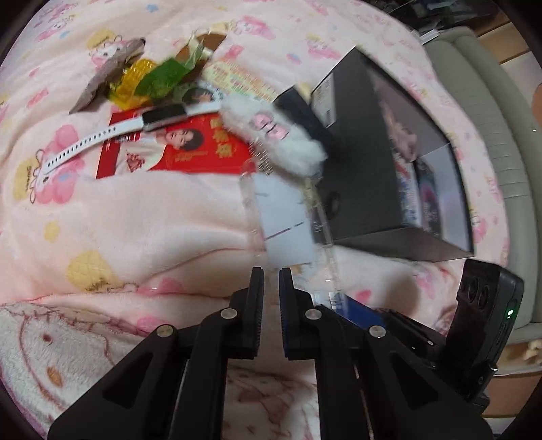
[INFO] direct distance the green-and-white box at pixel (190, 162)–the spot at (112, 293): Not in frame
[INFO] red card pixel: (189, 156)
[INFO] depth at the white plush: 16.5 centimeters
